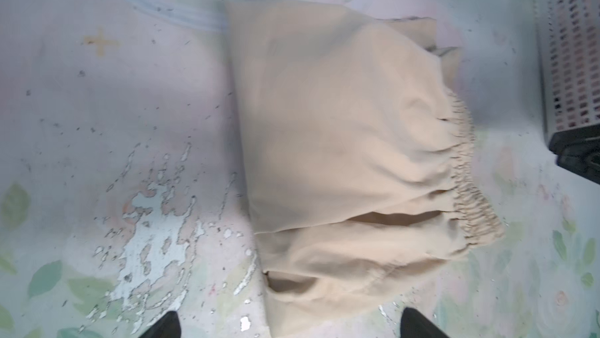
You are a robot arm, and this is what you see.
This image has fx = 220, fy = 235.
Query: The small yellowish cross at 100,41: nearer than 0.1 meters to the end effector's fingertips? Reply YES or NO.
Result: NO
